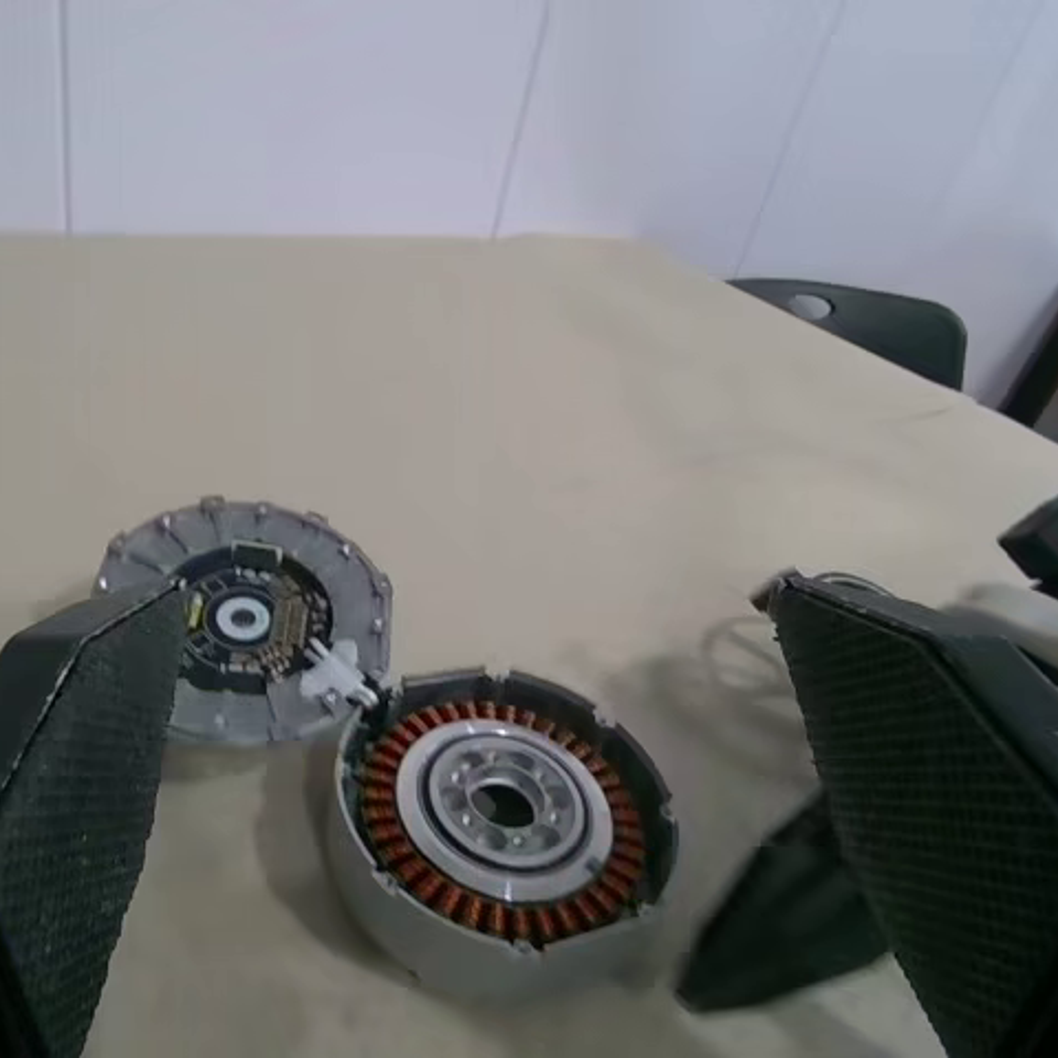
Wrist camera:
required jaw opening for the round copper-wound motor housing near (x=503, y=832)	80 mm
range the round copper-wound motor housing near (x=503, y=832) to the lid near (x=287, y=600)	81 mm
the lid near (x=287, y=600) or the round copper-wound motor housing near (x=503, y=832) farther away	the lid
